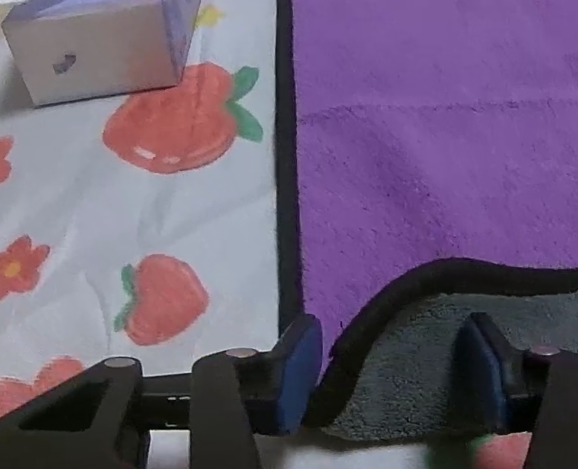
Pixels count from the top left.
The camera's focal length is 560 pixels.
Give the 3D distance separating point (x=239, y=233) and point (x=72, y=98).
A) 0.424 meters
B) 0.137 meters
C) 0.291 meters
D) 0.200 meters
B
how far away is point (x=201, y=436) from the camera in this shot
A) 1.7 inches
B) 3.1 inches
B
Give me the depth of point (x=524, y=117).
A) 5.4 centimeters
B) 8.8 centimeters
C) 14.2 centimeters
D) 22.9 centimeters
D
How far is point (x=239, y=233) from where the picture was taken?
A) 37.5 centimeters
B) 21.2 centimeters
B
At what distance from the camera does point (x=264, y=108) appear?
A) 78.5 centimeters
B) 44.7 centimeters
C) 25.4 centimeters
C
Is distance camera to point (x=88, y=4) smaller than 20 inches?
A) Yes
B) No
A
